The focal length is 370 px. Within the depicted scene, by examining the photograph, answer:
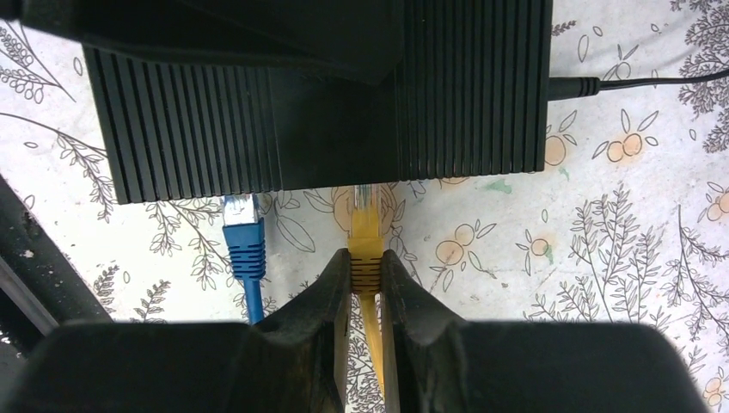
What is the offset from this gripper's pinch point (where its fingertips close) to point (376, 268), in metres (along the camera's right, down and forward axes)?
(0.004, 0.003, -0.013)

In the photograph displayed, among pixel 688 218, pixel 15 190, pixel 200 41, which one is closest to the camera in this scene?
pixel 200 41

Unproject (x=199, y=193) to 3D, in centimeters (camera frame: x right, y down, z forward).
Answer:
(-5.5, -0.6, 12.0)

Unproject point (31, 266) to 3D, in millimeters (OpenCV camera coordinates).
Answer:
(-147, 24, 160)

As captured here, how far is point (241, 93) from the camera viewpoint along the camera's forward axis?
0.113 m

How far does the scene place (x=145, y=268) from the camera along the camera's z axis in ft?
0.488

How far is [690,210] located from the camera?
0.171 meters

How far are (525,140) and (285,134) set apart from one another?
0.078 meters

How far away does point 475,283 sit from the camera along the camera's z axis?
0.168 m

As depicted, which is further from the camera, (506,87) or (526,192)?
(526,192)

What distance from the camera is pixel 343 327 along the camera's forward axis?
98mm

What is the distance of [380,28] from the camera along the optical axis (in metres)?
0.091

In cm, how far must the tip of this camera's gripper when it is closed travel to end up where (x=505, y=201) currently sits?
6.5

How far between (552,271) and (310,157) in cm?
12.4

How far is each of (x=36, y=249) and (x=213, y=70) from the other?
0.123m

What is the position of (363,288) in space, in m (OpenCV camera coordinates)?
(-0.002, 0.029, 0.137)

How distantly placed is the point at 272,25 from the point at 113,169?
0.074 m

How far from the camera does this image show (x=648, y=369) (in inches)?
1.24

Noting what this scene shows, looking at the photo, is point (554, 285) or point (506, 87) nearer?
point (506, 87)

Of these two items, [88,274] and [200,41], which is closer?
[200,41]

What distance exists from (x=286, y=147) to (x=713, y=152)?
186 millimetres

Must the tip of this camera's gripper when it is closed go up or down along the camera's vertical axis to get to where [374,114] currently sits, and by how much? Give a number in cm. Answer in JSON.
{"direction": "up", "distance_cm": 4.9}

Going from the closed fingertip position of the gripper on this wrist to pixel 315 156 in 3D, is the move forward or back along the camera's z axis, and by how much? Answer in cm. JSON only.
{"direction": "back", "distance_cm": 3.0}

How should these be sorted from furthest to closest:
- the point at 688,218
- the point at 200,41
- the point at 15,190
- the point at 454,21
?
1. the point at 688,218
2. the point at 15,190
3. the point at 454,21
4. the point at 200,41

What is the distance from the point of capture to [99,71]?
0.108 metres

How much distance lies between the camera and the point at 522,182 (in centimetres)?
15.8

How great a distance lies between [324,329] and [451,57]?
0.295 ft
